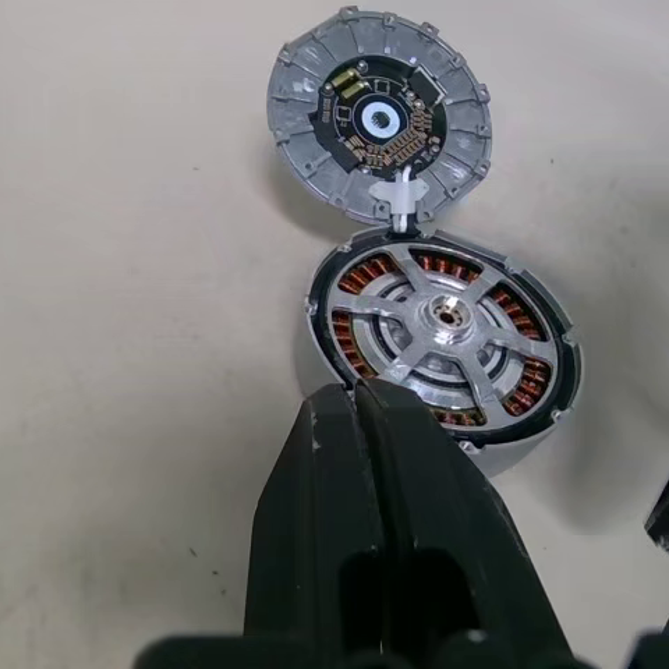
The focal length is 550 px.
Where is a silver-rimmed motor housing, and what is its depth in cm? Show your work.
Pixel: (325, 300)
Edges: (320, 269), (574, 396)
Apparent span = sqrt((574 - 320)**2 + (396 - 269)**2) = 284 px
Real span ~ 8.2 cm
Distance from the camera = focal length * real span / apparent span = 550 * 8.2 / 284 = 15.9 cm
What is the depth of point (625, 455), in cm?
18.4
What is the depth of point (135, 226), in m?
0.204
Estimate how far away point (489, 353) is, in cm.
16.0
